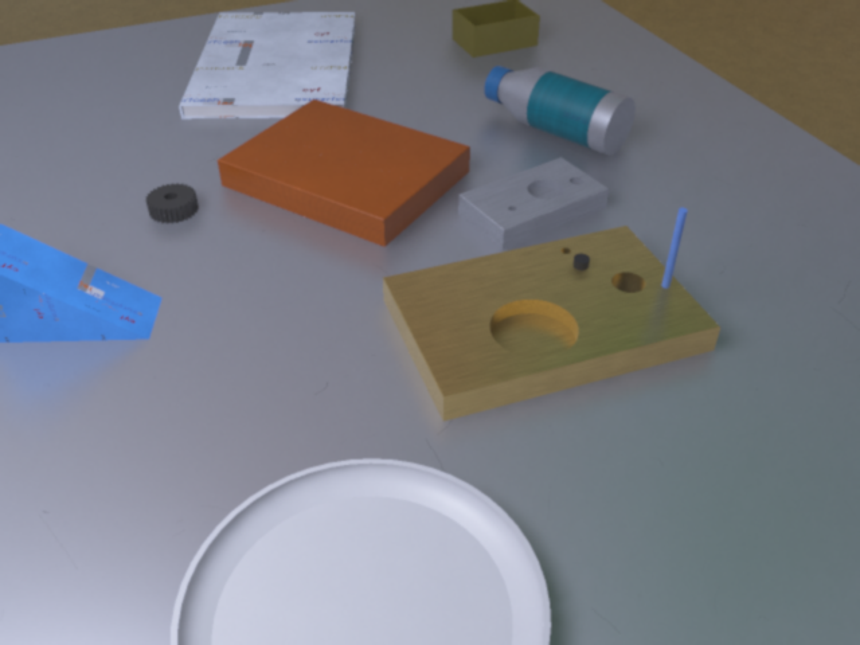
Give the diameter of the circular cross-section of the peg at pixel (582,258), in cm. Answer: 1.1
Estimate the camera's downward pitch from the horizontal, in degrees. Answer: 41
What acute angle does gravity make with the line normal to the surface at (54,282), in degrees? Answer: 35
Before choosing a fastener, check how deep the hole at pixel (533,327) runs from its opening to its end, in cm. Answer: 1.1
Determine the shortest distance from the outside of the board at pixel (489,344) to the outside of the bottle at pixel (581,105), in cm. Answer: 11.3
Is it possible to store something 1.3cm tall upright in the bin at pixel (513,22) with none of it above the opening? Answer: Yes.
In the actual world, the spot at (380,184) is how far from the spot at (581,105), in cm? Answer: 18.2
